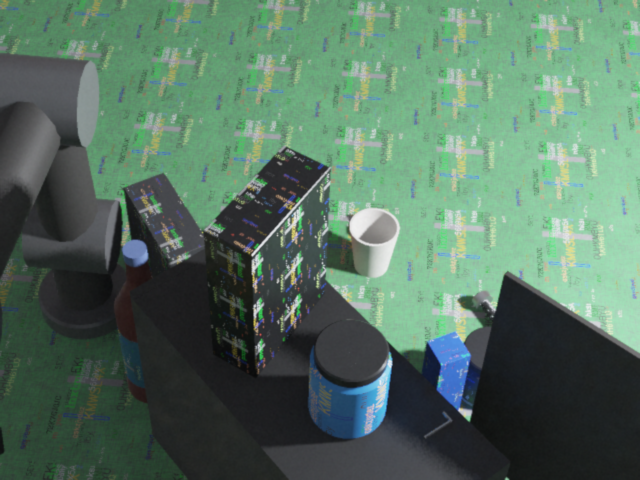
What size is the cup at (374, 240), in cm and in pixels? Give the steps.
True size ≈ 10.8 cm
Edges: (374, 208), (374, 277)
Size in pixels = 277 - 208 = 69 px
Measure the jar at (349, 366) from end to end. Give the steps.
True size ≈ 13.2 cm
Edges: (346, 438), (352, 320)
Size in pixels = sqrt((352 - 346)^2 + (438 - 320)^2) = 118 px
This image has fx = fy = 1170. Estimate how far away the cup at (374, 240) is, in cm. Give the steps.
Distance from the camera = focal length * true size / size in pixels = 1170 * 10.8 / 69 = 183.1 cm
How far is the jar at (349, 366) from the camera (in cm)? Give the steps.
Distance from the camera = focal length * true size / size in pixels = 1170 * 13.2 / 118 = 130.9 cm
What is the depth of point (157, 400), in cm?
152.8
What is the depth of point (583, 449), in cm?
135.8
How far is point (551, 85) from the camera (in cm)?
213.4
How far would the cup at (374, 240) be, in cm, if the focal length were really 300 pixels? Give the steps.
Distance from the camera = focal length * true size / size in pixels = 300 * 10.8 / 69 = 47.0 cm
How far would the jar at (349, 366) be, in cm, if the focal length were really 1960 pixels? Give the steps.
Distance from the camera = focal length * true size / size in pixels = 1960 * 13.2 / 118 = 219.3 cm
